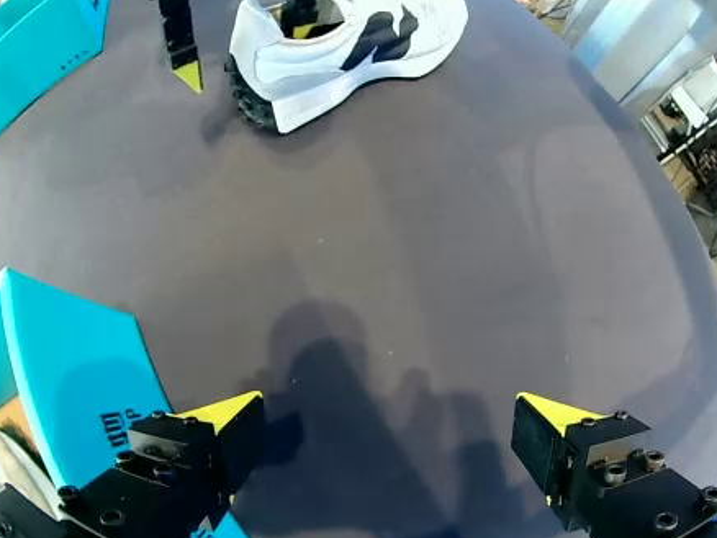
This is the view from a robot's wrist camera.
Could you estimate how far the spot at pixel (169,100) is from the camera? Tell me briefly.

In this image, the depth of the spot at pixel (169,100) is roughly 11.8 inches.

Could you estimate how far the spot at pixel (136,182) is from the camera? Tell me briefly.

In this image, the depth of the spot at pixel (136,182) is roughly 10.7 inches.

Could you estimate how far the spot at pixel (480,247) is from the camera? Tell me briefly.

In this image, the depth of the spot at pixel (480,247) is roughly 10.9 inches.

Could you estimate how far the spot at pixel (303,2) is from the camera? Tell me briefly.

In this image, the depth of the spot at pixel (303,2) is roughly 8.2 inches.

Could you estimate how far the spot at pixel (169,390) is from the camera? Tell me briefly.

In this image, the depth of the spot at pixel (169,390) is roughly 9.0 inches.

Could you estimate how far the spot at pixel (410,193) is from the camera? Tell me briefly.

In this image, the depth of the spot at pixel (410,193) is roughly 11.3 inches.

